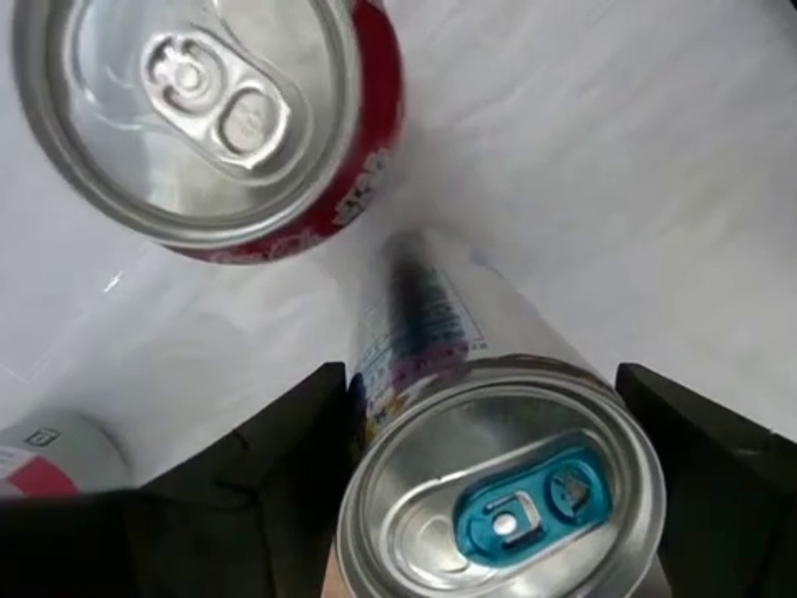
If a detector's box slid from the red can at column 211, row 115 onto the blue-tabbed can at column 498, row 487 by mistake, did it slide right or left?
right
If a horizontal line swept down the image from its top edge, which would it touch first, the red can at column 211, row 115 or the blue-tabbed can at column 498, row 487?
the red can
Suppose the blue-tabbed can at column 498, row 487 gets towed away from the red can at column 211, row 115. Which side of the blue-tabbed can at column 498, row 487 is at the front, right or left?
right
